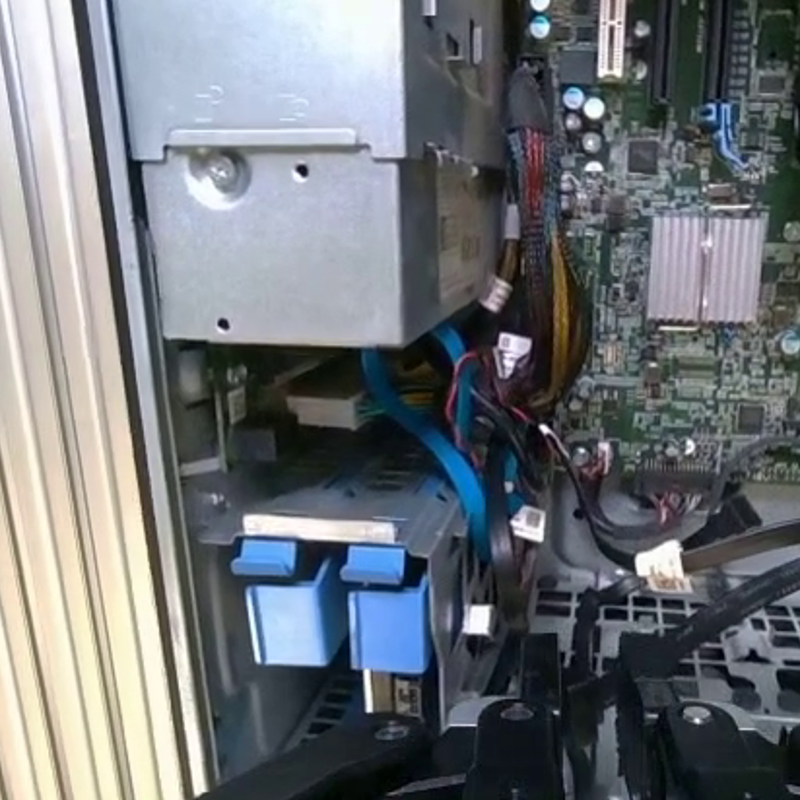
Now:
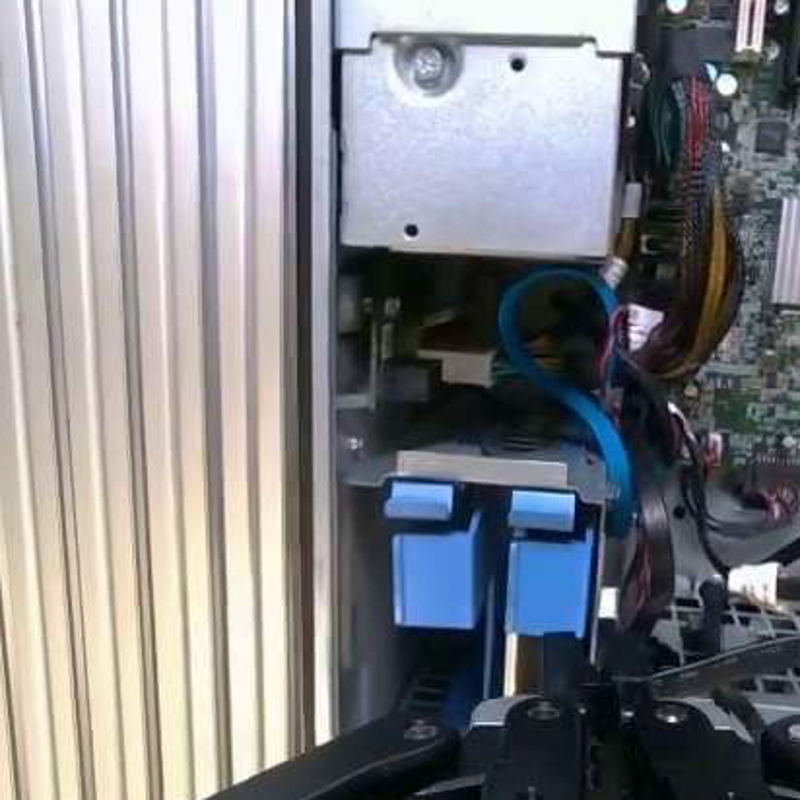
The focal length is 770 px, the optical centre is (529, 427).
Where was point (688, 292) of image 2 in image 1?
[538, 332]
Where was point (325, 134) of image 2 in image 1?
[131, 241]
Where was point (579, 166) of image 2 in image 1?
[367, 263]
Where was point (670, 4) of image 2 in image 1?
[533, 30]
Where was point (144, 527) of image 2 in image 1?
[88, 535]
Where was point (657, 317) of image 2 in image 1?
[525, 345]
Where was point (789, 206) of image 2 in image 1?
[660, 226]
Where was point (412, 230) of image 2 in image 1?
[224, 324]
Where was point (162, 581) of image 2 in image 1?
[108, 584]
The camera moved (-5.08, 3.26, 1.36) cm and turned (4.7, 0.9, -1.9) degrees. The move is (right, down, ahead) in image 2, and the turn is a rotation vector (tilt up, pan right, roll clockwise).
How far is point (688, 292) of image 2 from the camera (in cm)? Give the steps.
Match in image 1: (538, 332)
Lens distortion: small
With the camera's turn undone = (538, 332) rotated by (-4.7, -0.9, 1.9) degrees = (528, 396)
Shift in x = 528 − 688 = -160 px
Pixels from centre = 528 − 529 = -1 px
Depth = (focal length × move right − pixels from centre × move ahead) / shift = (770 × (-5.08) − (-1) × 1.36) / (-160) = (-3911.6 − (-1.36)) / (-160) = -3910.24 / (-160) = 24.4 cm
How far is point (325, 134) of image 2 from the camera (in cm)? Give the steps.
Match in image 1: (131, 241)
Lens distortion: small
With the camera's turn undone = (131, 241) rotated by (-4.7, -0.9, 1.9) degrees = (128, 292)
Shift in x = 128 − 325 = -197 px
Pixels from centre = 128 − 529 = -401 px
Depth = (focal length × move right − pixels from centre × move ahead) / shift = (770 × (-5.08) − (-401) × 1.36) / (-197) = (-3911.6 − (-545.36)) / (-197) = -3366.24 / (-197) = 17.1 cm
